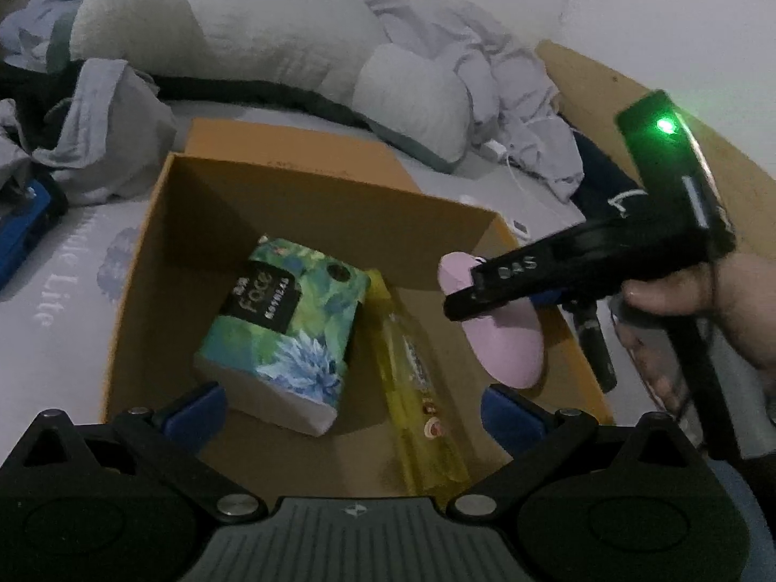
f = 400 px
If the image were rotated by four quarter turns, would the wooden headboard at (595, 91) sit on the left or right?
right
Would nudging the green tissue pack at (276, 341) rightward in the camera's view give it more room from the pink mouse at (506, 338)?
no
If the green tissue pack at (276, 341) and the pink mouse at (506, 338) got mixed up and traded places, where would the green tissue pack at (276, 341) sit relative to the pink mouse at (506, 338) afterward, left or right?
right
